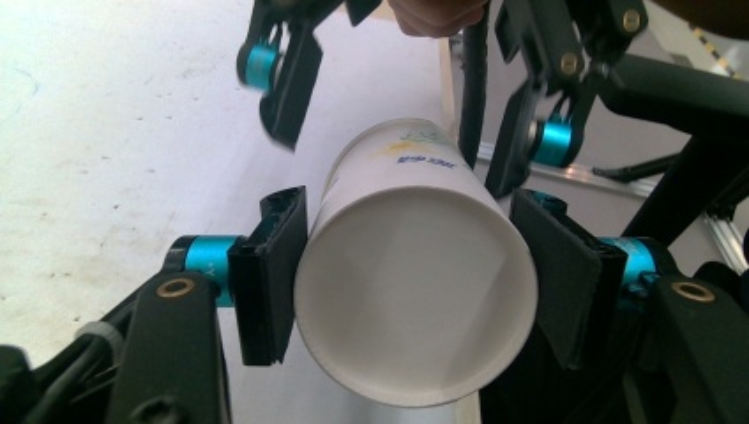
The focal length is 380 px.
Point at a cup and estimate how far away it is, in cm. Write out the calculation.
Pixel: (417, 290)
Endpoints: (305, 345), (496, 206)
Span in pixels = √((496 - 305)² + (345 - 206)²) = 236 px
True span ≈ 5.2 cm
Distance = focal length · true span / span in pixels = 380 · 5.2 / 236 = 8.4 cm
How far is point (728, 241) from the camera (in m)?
1.137
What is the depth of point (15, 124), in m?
0.255
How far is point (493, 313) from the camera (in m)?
0.085
